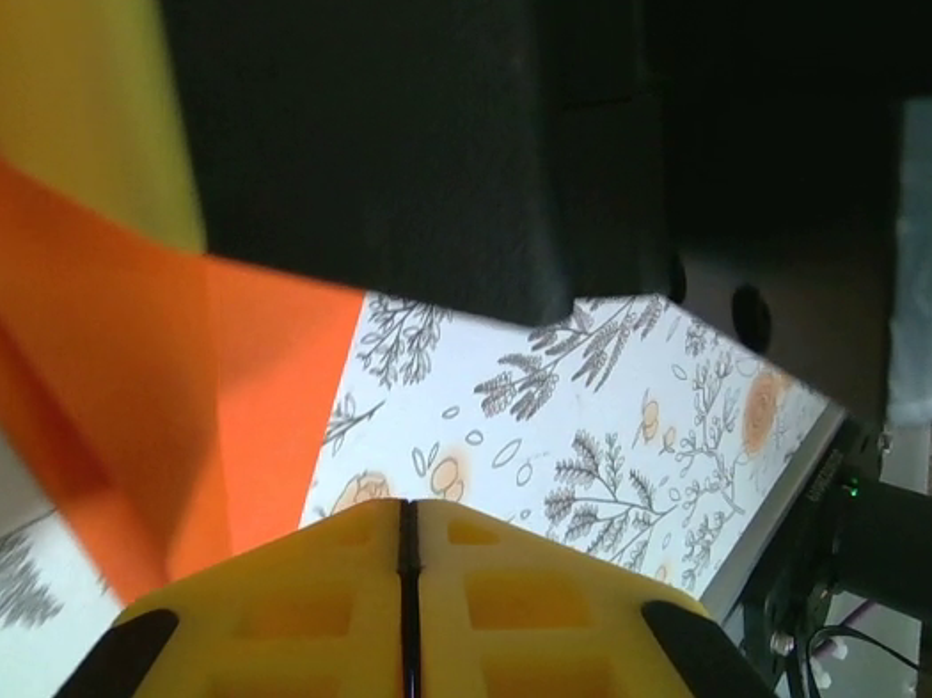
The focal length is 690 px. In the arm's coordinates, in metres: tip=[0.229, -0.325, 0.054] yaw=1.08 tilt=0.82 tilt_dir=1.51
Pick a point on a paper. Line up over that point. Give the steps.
Paper: pixel (89, 329)
Where the gripper would land: (252, 452)
Offset right in the picture ≈ -0.026 m
Offset up in the picture ≈ 0.026 m
Picture right, in the arm's axes = (cos(yaw), sin(yaw)) = (cos(1.08), sin(1.08)) = (0.471, 0.882)
Picture up, in the arm's axes = (-sin(yaw), cos(yaw)) = (-0.882, 0.471)
Move = offset right × picture right + offset up × picture up = -0.026 × (0.471, 0.882) + 0.026 × (-0.882, 0.471) = (-0.035, -0.011) m
Goal = tip + move = (0.229, -0.325) + (-0.035, -0.011) = (0.194, -0.336) m
Distance to move = √((-0.035)² + (-0.011)²) = 0.037 m
Lined up before moving (within 0.02 m)? 0.037 ≥ 0.02, so no
